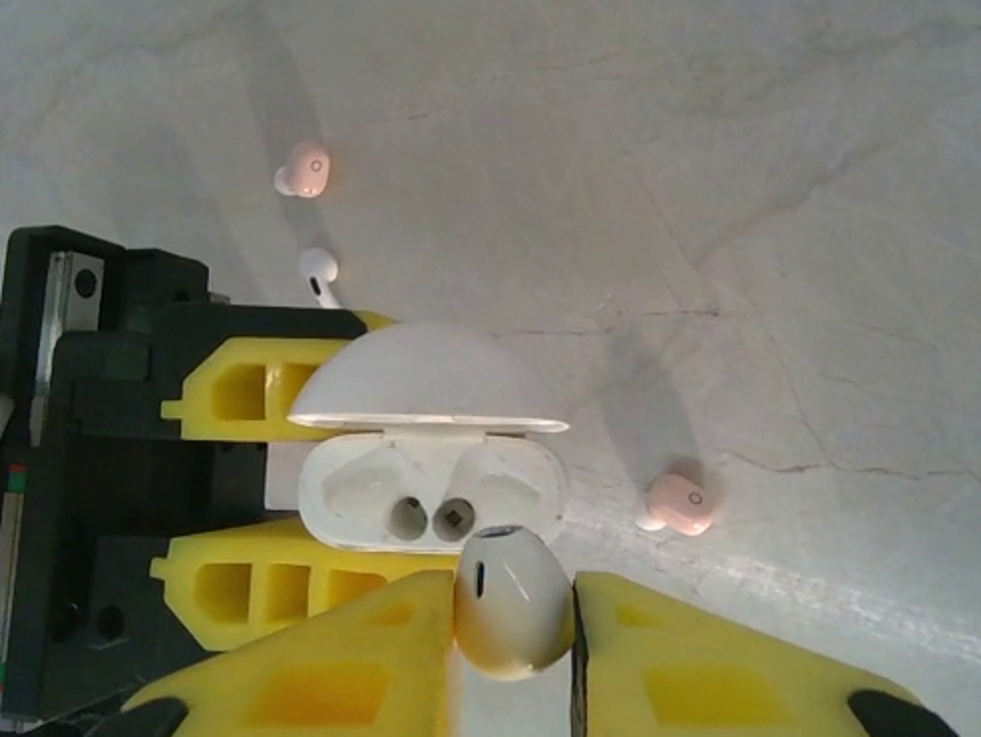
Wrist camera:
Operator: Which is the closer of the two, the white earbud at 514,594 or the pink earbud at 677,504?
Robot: The white earbud.
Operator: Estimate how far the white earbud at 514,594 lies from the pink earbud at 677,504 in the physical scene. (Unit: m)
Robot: Around 0.177m.
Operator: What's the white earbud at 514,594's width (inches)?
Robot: Around 0.5in.
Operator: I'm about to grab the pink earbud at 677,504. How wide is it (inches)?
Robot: Around 0.8in.
